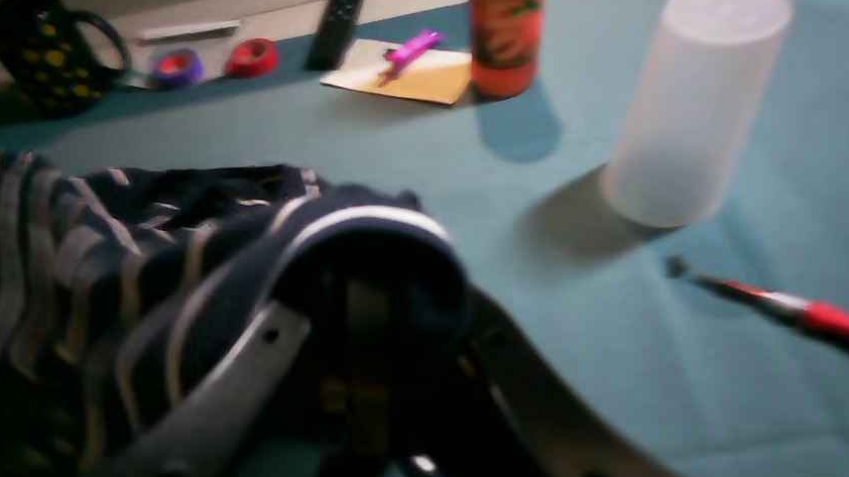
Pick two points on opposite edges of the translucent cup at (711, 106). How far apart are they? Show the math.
True span ~ 7.1 cm
Edge pixels: (641, 80), (753, 122)
Span in pixels = sqrt((753 - 641)**2 + (122 - 80)**2) = 120 px
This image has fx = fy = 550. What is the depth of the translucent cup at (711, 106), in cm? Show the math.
Depth = focal length * true span / span in pixels = 550 * 7.1 / 120 = 32.5 cm
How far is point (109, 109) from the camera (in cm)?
54.9
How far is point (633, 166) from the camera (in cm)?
37.7
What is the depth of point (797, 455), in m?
0.29
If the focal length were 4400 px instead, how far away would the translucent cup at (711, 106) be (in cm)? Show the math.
Depth = focal length * true span / span in pixels = 4400 * 7.1 / 120 = 260.3 cm
